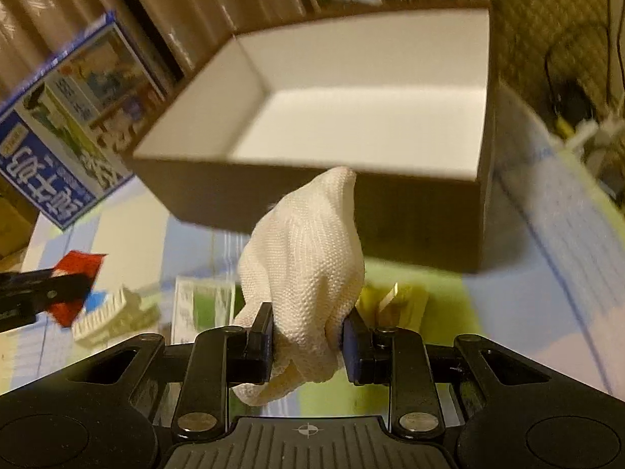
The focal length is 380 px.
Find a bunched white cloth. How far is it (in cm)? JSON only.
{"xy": [309, 262], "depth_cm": 12.5}
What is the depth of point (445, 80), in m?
0.412
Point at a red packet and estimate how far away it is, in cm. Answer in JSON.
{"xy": [76, 266], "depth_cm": 24.1}
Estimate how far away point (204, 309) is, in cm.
27.1
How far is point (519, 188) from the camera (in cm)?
31.2
